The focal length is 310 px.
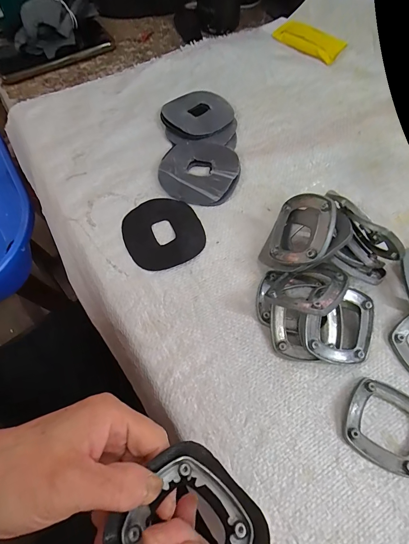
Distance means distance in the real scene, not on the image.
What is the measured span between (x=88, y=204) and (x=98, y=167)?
0.055 metres

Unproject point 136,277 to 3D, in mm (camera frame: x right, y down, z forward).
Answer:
(-64, 5, 286)

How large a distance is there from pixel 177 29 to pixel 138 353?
527 mm

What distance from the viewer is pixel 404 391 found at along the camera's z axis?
24.3 centimetres

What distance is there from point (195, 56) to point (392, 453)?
518 mm

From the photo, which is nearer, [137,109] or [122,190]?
[122,190]

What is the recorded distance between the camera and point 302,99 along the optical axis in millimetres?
398

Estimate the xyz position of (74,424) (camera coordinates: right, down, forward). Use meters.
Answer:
(-0.071, 0.083, 0.168)

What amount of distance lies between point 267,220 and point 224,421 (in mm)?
195

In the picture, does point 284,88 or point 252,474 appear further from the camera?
point 284,88

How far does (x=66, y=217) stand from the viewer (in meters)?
0.317

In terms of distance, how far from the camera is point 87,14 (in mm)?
478

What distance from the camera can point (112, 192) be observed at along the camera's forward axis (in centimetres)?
32.6

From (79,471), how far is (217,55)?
1.684 ft

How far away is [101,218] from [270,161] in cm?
19.6

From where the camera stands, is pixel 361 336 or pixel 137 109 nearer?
pixel 361 336

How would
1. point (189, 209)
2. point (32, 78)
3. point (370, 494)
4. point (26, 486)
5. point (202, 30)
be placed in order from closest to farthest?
point (26, 486) → point (370, 494) → point (189, 209) → point (32, 78) → point (202, 30)

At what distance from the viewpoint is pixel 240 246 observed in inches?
12.00

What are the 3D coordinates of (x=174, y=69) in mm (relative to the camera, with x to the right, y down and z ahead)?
(-43, -289, 437)

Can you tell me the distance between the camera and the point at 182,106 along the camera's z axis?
0.386 meters

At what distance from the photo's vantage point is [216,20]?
0.464 m

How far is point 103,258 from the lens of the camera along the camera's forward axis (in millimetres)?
295

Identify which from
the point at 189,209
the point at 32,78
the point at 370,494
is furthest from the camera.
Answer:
the point at 32,78
